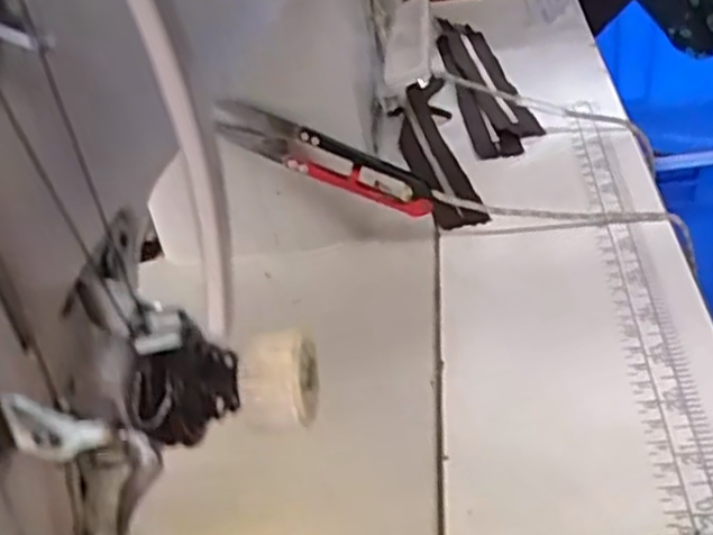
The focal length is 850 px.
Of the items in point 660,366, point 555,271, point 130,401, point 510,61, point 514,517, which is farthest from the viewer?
point 510,61

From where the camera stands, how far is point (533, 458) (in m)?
0.30

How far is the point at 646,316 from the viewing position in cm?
35.1

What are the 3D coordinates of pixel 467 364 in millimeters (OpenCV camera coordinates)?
(45, 40, 346)

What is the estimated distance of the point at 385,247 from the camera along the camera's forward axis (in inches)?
16.75

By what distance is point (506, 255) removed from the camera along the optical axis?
406mm

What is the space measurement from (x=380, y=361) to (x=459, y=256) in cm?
8.2

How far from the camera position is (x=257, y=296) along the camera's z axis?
0.41m

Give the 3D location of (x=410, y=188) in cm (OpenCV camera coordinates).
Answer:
(2.5, -3.6, 38.9)

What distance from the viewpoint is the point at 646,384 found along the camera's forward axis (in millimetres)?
320

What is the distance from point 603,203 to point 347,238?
0.424 feet

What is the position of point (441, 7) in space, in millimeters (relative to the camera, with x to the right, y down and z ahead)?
(65, -199, 651)

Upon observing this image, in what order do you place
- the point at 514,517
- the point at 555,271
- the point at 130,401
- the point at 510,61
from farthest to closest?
1. the point at 510,61
2. the point at 555,271
3. the point at 514,517
4. the point at 130,401

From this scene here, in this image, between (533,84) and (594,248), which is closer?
(594,248)

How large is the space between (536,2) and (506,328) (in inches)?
15.28

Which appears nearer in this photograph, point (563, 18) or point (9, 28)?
point (9, 28)

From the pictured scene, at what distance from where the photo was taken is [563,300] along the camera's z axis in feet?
1.21

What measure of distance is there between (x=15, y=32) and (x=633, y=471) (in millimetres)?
242

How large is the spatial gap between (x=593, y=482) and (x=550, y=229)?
15.0 cm

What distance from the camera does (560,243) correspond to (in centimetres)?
40.2

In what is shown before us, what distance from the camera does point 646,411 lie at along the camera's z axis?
0.31 metres

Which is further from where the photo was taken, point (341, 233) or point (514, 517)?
point (341, 233)

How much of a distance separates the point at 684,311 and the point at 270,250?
0.19 m
